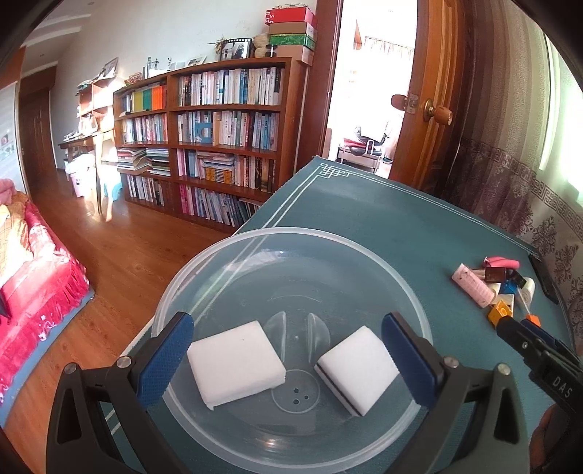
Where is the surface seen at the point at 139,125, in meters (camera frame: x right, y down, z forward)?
(-1.172, -0.976, 1.281)

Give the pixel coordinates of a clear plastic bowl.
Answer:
[255,241]

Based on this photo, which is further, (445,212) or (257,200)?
(257,200)

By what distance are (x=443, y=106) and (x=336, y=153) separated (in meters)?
2.533

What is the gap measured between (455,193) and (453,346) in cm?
82.6

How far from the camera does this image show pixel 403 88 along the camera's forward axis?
7.482 feet

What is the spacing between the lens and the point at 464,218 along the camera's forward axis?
40.6 centimetres

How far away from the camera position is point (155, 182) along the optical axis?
4.937 feet

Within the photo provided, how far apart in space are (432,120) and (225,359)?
2.430 ft

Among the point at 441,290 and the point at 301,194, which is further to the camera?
the point at 301,194

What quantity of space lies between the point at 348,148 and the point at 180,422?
3113mm

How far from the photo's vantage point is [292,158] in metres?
1.186

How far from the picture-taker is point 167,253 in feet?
4.138

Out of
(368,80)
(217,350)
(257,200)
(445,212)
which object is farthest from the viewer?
(368,80)

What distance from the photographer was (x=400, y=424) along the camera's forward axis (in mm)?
97

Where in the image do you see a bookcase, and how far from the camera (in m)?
[215, 139], 1.139 m

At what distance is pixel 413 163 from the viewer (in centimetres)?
53.4

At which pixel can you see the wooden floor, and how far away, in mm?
(120, 255), 1183 mm

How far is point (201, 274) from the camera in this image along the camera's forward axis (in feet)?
0.644

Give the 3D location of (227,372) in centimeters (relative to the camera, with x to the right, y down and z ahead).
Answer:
(-3.8, 7.9, 12.5)
